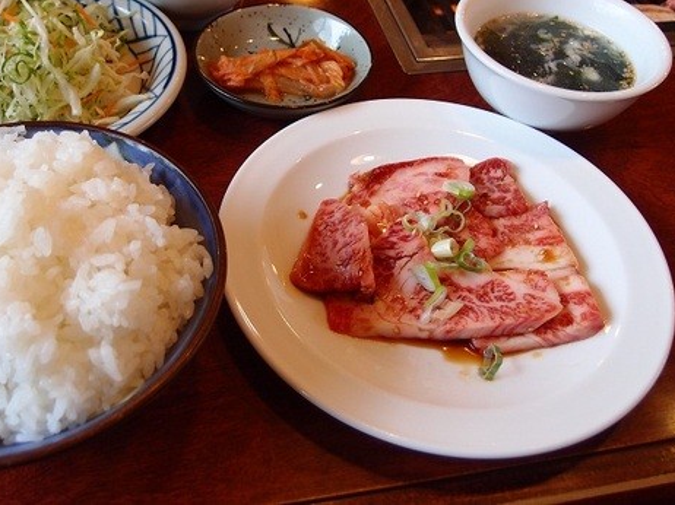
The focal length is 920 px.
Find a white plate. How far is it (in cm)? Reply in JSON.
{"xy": [418, 371], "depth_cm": 45.8}
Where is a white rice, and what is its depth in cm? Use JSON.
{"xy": [5, 291], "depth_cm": 38.9}
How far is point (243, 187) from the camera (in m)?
0.514
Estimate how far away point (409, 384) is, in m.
0.449
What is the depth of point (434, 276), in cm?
48.2
